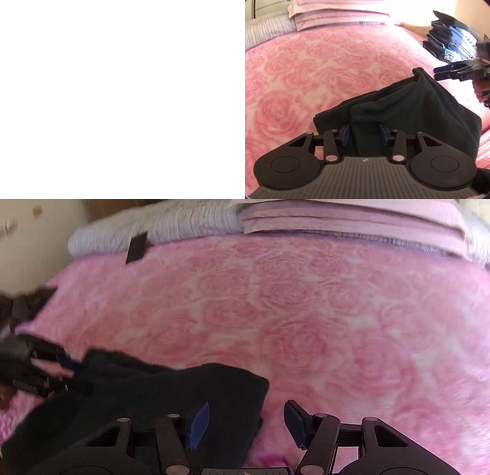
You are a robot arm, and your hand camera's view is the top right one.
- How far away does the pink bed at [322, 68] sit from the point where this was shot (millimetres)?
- Approximately 301 mm.
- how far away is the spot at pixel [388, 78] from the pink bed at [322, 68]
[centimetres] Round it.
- I get 19 cm.
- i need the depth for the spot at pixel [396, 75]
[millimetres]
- Close to 335 mm.
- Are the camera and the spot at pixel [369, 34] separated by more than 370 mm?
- Yes.
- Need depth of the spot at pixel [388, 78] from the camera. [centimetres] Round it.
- That's 32 cm.
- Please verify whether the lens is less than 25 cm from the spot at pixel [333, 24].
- No.
